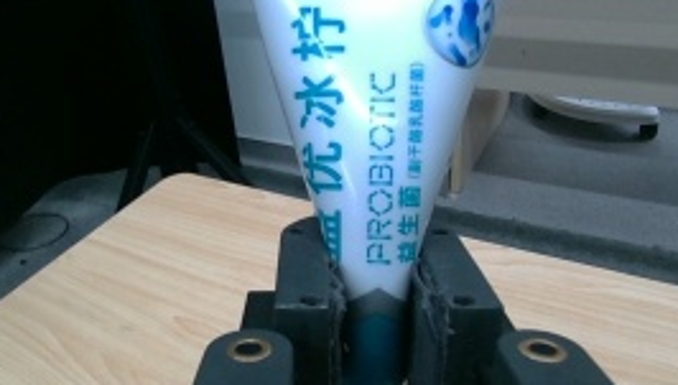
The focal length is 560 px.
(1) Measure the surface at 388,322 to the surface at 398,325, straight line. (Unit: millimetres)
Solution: 2
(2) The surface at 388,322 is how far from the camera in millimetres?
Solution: 89
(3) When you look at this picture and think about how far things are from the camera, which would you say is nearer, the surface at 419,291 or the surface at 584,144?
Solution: surface at 419,291
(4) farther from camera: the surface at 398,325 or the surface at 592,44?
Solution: surface at 592,44
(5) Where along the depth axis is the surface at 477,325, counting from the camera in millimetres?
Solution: 74
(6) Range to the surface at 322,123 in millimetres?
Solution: 78
